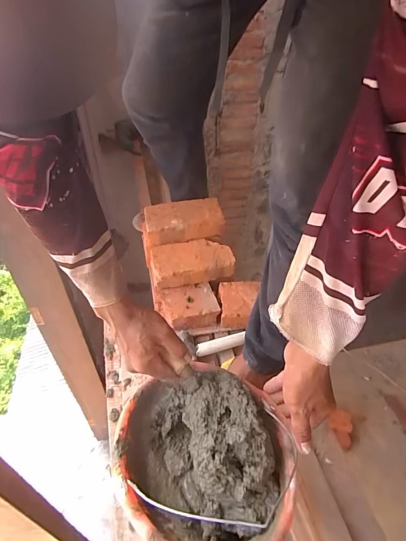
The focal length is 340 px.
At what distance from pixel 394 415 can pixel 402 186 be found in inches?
105.55

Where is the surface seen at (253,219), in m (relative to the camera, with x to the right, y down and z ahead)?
(0.343, -0.355, 2.341)

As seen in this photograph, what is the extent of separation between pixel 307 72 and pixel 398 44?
20.3 centimetres

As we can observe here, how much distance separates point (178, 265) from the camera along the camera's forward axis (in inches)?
32.12

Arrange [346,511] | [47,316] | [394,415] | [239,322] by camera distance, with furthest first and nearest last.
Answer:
[394,415] > [47,316] > [239,322] > [346,511]

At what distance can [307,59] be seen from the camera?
382mm

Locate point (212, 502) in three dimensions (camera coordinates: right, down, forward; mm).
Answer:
(11, 299, 442)

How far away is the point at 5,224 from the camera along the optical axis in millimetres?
852

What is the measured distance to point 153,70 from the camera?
0.63 m

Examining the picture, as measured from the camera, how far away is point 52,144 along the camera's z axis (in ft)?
1.15

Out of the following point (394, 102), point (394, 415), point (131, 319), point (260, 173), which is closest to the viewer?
point (394, 102)

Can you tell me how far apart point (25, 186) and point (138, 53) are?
42.9 cm

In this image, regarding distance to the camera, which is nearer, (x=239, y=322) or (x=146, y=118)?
(x=146, y=118)

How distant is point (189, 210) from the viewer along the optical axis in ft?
2.93

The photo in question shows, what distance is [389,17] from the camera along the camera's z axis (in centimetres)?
20.6

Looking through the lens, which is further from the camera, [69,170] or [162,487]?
[162,487]

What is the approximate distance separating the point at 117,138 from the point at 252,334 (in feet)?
3.96

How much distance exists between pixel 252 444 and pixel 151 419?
0.17m

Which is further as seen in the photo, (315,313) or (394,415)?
(394,415)

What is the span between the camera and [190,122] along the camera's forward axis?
0.72 m

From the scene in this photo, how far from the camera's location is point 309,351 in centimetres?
38.0

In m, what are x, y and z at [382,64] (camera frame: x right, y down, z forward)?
(0.117, -0.135, 0.222)

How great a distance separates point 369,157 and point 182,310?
57.5 centimetres
